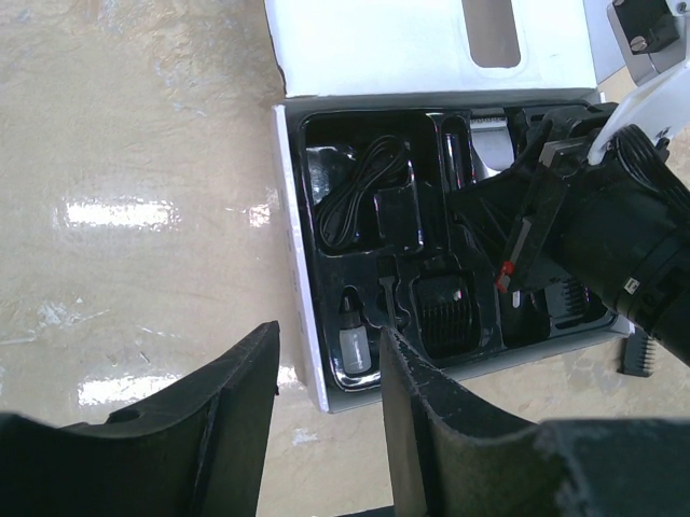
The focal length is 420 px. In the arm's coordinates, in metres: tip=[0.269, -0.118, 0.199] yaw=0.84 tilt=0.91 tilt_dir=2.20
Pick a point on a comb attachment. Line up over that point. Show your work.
Comb attachment: pixel (446, 312)
Where the gripper would land: (276, 301)
Gap right in the picture ≈ 0.122 m
Gap up in the picture ≈ -0.007 m
Picture right, in the arm's axes = (cos(yaw), sin(yaw)) = (cos(0.84), sin(0.84)) = (0.667, 0.745)
Picture up, in the arm's axes = (-sin(yaw), cos(yaw)) = (-0.745, 0.667)
Move = gap right × picture right + gap up × picture up = 0.122 × (0.667, 0.745) + (-0.007) × (-0.745, 0.667) = (0.087, 0.086) m
Goal = tip + move = (0.269, -0.118) + (0.087, 0.086) = (0.356, -0.032) m
Distance to move = √(0.087² + 0.086²) = 0.122 m
Lined up already (within 0.02 m)? 0.122 ≥ 0.02, so no
